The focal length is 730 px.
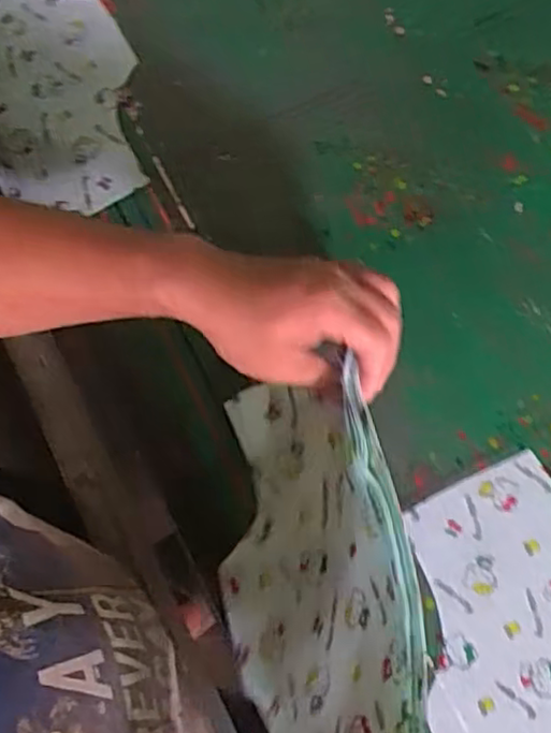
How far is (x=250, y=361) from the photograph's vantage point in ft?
1.62

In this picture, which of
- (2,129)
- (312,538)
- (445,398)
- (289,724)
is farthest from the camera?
(2,129)

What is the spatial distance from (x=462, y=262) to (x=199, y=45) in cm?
34.6

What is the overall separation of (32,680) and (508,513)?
347 millimetres

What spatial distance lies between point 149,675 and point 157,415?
0.22 m

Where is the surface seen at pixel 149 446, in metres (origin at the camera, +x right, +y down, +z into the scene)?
(-0.103, 0.066, 0.607)

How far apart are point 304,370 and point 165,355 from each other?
0.573 feet

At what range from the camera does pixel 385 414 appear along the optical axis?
58.2cm

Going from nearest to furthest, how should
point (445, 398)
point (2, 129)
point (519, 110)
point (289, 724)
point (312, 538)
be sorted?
point (289, 724) → point (312, 538) → point (445, 398) → point (519, 110) → point (2, 129)

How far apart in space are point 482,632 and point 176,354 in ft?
1.08

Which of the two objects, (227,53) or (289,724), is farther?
(227,53)

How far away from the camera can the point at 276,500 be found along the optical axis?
548mm

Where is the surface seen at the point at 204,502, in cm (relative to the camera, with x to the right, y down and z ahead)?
(-5.5, 10.8, 58.0)

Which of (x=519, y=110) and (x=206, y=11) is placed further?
(x=206, y=11)

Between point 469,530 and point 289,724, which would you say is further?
point 469,530

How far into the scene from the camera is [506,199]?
62.3 cm

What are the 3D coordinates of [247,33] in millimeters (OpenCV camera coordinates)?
(-26, -324, 715)

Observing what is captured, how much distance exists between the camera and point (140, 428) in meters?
0.61

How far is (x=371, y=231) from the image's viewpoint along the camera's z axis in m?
0.63

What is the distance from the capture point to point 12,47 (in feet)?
2.42

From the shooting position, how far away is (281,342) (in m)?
0.48

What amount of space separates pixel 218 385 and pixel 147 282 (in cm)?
15.6

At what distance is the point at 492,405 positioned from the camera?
1.874 feet
